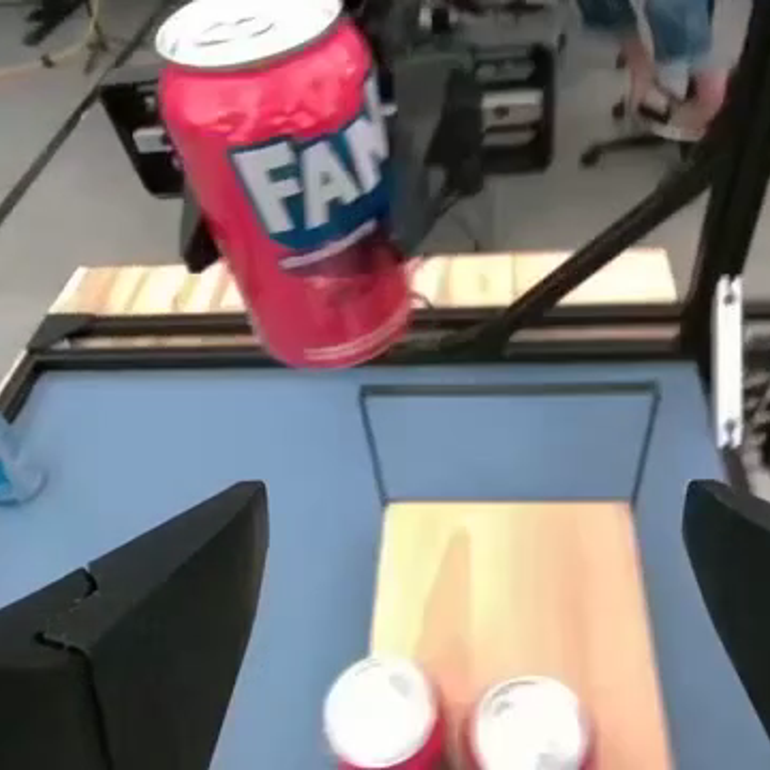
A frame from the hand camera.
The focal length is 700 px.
Up or down in image to aim the fingers at the red strawberry soda can at x=527, y=730: down
the red strawberry soda can at x=527, y=730 lateral side vs the fingertips: right
forward TCP travel left to the red strawberry soda can at x=527, y=730: 6.6 inches
